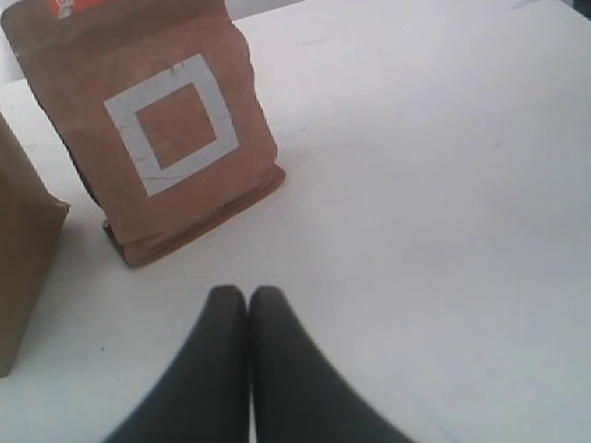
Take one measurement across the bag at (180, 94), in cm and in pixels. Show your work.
Actual span ~ 12.7 cm
Edge pixels: (62, 140), (251, 67)
Apparent span = sqrt((251 - 62)**2 + (140 - 67)**2) = 203 px
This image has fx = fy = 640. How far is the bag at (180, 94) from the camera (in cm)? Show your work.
Depth = focal length * actual span / apparent span = 640 * 12.7 / 203 = 40.0 cm
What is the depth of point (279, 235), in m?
0.413
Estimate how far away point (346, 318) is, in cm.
34.1
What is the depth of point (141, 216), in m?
0.409
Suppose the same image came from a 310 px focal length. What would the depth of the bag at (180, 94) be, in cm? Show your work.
Depth = focal length * actual span / apparent span = 310 * 12.7 / 203 = 19.4 cm
